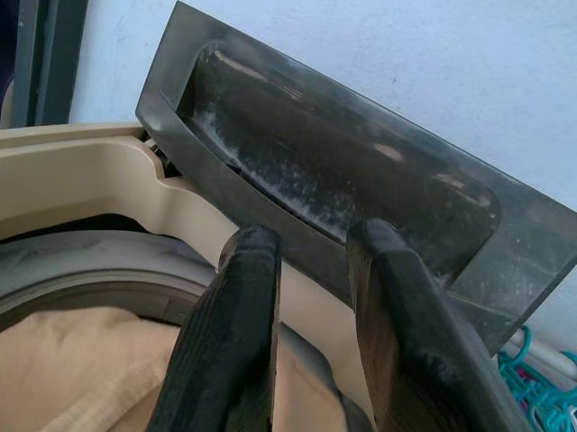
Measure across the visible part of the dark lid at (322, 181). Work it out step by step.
Actual size ≈ 42.6 cm
Opposite edges: (144, 84), (541, 301)
Apparent size = √((541 − 144)² + (301 − 84)²) = 452 px
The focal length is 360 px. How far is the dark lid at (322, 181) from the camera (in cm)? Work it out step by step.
Depth = focal length × actual size / apparent size = 360 × 42.6 / 452 = 33.9 cm
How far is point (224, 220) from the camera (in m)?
0.390
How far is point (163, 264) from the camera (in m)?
0.417
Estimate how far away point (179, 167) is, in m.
0.395
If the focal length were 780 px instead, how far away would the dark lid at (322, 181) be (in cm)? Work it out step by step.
Depth = focal length × actual size / apparent size = 780 × 42.6 / 452 = 73.5 cm
